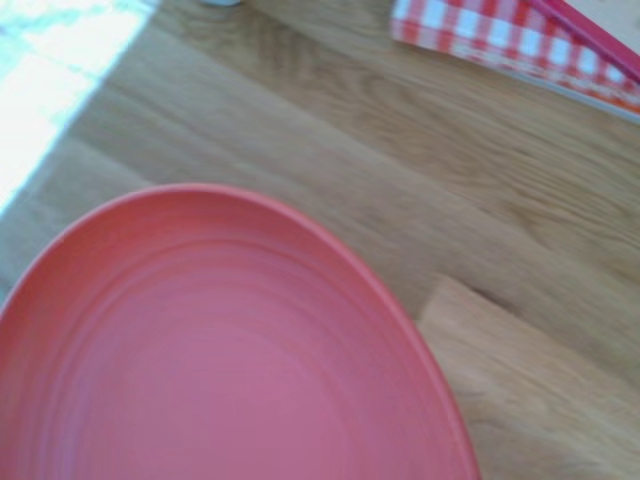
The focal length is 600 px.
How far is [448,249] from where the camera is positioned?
0.368 m

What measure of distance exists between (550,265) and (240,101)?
0.222 m

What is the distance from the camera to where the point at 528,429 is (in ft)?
1.131

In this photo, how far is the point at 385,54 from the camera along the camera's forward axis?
0.398m

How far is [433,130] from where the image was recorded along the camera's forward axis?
1.264ft

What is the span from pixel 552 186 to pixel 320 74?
16.5 centimetres

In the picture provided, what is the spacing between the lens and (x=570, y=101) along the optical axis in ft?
1.266

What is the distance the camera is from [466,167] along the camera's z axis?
1.244 ft

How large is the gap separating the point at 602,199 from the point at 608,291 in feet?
0.187

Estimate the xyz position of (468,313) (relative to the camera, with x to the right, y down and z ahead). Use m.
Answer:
(0.084, 0.042, 0.359)

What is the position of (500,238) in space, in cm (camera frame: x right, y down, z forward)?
(10.5, -0.3, 36.9)

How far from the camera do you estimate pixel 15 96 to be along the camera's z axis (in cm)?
40.3

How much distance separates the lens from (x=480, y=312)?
35.9 centimetres

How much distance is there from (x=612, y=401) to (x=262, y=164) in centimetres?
25.2

